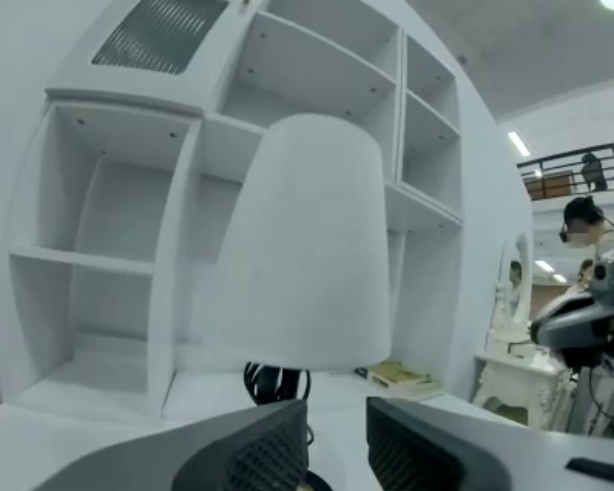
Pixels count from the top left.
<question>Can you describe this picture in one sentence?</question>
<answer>A gripper's dark fingers point toward a lamp with a pale shade on a white desk with built-in shelves, while people and a white vanity table are visible off to the right.</answer>
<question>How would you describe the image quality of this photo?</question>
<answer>The image is somewhat soft, with wide-angle distortion that makes straight edges look curved.</answer>
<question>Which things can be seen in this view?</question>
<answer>Lamp, white shelves, desk, books, black cable, vanity table with mirror, people, railing, gripper fingers</answer>
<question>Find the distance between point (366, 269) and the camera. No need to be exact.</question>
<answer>0.14 m</answer>
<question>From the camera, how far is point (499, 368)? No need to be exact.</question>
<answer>0.85 m</answer>
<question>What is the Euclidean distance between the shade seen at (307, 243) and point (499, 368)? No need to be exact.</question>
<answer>1.38 m</answer>
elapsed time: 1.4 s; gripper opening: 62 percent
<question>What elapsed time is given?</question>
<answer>The elapsed time given is 1.4 s.</answer>
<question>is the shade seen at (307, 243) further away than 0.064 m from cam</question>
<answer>Yep</answer>
